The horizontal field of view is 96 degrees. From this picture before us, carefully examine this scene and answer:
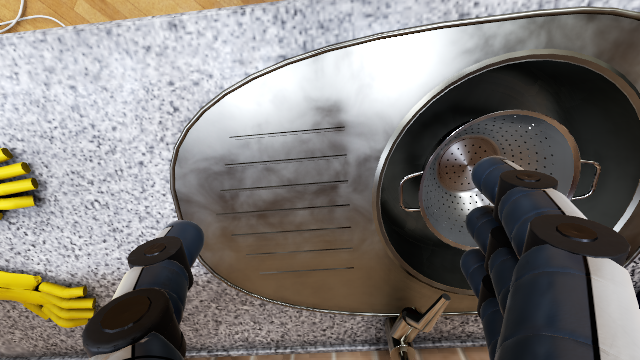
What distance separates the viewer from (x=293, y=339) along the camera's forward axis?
1.835 feet

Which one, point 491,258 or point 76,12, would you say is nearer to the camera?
point 491,258

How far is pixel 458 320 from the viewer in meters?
0.527

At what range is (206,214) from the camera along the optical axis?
0.455m

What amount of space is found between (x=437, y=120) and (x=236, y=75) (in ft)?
1.210

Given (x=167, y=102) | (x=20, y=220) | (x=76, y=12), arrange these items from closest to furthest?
1. (x=167, y=102)
2. (x=20, y=220)
3. (x=76, y=12)

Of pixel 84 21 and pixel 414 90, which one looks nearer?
pixel 414 90

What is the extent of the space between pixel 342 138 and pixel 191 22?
237 mm

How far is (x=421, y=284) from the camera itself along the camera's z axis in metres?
0.496

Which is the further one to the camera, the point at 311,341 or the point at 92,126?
the point at 311,341

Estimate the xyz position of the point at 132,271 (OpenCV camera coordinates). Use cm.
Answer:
(-6.7, 3.2, 10.2)

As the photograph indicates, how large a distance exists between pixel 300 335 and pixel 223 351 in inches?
6.22

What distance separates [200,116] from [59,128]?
0.208m

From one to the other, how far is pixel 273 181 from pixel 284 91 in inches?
5.16

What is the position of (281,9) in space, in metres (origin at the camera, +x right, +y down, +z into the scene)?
(-0.046, -0.203, 0.343)

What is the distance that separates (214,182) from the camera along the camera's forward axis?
43.3 cm

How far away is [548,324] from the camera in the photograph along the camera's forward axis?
0.045m

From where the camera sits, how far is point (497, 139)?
1.692 ft

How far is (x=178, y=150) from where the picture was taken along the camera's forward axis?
414 millimetres

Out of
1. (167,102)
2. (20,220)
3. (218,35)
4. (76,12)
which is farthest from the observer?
(76,12)

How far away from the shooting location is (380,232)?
1.489ft

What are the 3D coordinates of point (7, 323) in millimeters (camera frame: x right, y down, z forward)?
(-615, 282, 566)

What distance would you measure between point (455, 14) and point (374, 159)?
199mm
